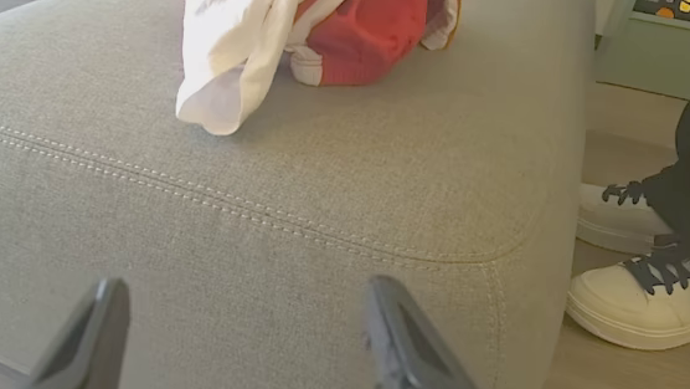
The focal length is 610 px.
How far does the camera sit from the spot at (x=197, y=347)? Around 0.387 m.
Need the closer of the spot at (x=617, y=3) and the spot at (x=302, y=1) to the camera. The spot at (x=302, y=1).
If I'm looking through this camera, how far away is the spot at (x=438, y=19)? Around 0.483 m.
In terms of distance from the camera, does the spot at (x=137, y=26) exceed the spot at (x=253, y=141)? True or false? True.
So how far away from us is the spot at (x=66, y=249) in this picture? Around 0.394 m.
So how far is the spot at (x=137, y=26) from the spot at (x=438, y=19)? Around 0.240 m.
